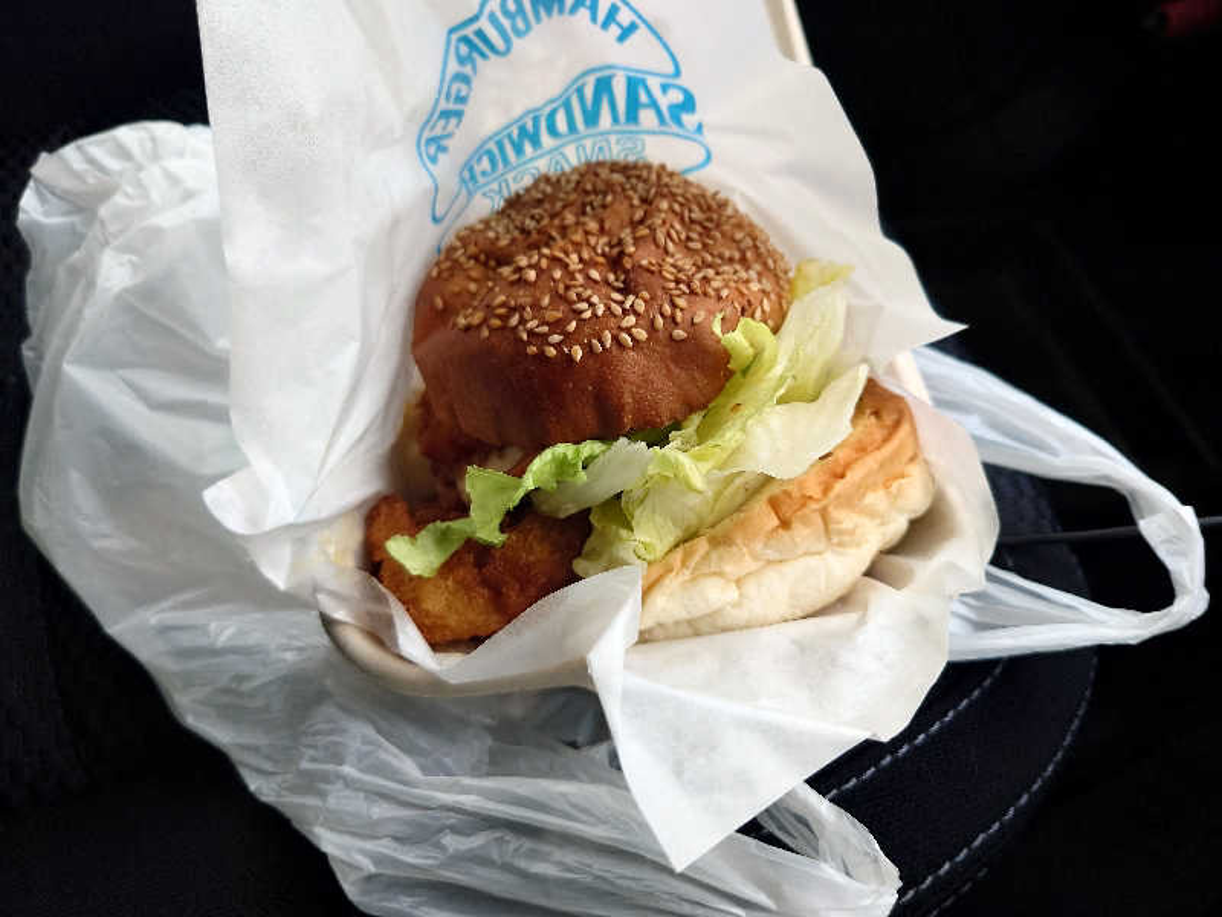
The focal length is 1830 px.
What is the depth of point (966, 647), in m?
0.498
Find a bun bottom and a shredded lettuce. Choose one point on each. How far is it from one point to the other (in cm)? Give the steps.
Bun bottom: pixel (796, 532), depth ~ 46.1 cm
Shredded lettuce: pixel (685, 454), depth ~ 45.4 cm
Offset across the image ~ 3.4 cm
Depth offset = 46.1 - 45.4 = 0.7 cm
Straight-line distance = sqrt(offset across the image**2 + depth offset**2) = sqrt(3.4**2 + 0.7**2) = 3.5 cm
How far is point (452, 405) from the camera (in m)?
0.482
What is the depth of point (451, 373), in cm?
47.7
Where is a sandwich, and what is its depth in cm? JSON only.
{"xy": [636, 419], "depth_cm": 46.4}
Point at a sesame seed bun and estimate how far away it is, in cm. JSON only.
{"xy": [590, 306], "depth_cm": 46.3}
